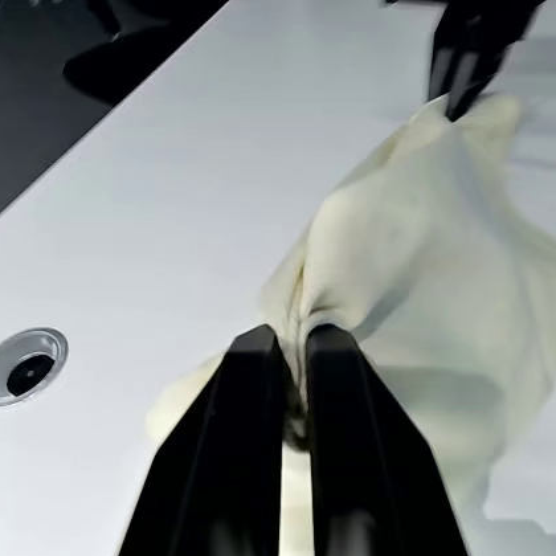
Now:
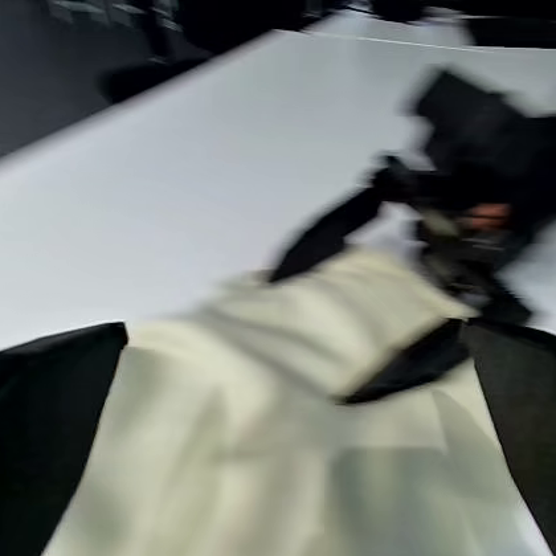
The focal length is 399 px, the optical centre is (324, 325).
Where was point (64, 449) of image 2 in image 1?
on the gripper
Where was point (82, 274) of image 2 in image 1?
[139, 269]
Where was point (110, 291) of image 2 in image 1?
[166, 279]
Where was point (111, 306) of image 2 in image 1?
[172, 290]
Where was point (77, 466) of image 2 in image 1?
on the gripper
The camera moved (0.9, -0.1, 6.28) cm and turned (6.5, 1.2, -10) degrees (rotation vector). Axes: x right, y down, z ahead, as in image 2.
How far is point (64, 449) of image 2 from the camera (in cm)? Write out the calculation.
Match in image 1: it moves with the camera, so can't triangulate
Estimated depth ≈ 7.5 cm
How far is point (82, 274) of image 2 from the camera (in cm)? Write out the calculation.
Match in image 1: (139, 269)
Lens distortion: small
With the camera's turn undone = (139, 269) rotated by (-6.5, -1.2, 10) degrees = (140, 282)
Shift in x = 140 - 82 = 58 px
Pixels from centre = 140 - 324 = -184 px
Depth = (focal length × move right - pixels from centre × move ahead) / shift = (399 × 0.9 - (-184) × 6.28) / 58 = (359.1 - (-1155.52)) / 58 = 1514.62 / 58 = 26.1 cm
